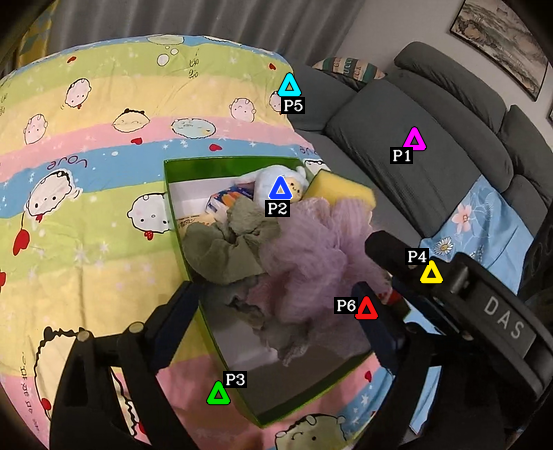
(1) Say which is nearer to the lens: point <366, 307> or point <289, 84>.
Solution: point <366, 307>
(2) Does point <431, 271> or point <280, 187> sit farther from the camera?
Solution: point <280, 187>
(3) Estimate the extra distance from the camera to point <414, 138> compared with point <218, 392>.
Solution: 0.401 metres
